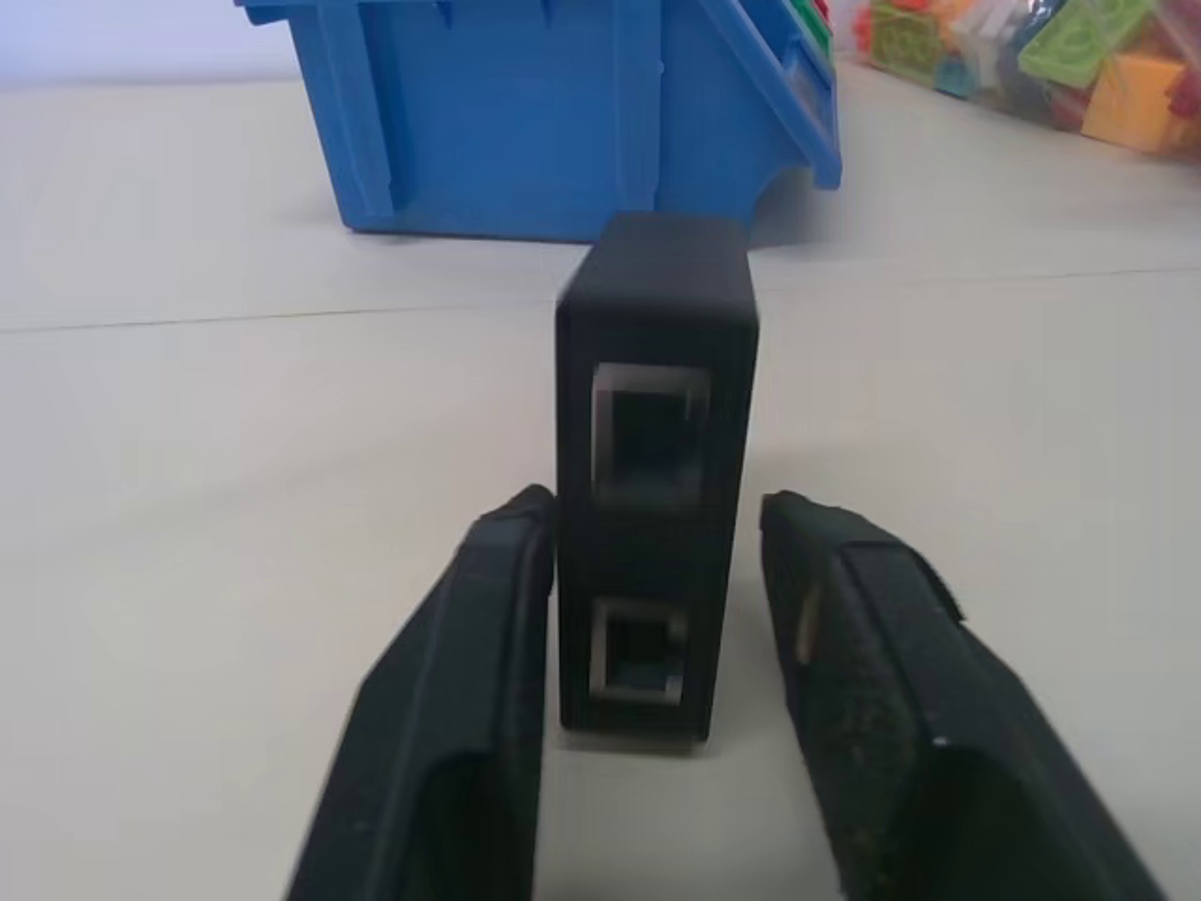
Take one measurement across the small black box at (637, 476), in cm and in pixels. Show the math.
Actual size ~ 2.1 cm
Edges: (558, 476), (740, 476)
Apparent size = 740 - 558 = 182 px
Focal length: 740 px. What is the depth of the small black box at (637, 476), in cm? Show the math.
Depth = focal length * actual size / apparent size = 740 * 2.1 / 182 = 8.5 cm
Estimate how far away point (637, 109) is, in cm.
21.7
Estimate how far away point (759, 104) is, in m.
0.215
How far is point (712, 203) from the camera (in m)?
0.237
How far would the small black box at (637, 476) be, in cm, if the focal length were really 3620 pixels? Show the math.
Depth = focal length * actual size / apparent size = 3620 * 2.1 / 182 = 41.8 cm
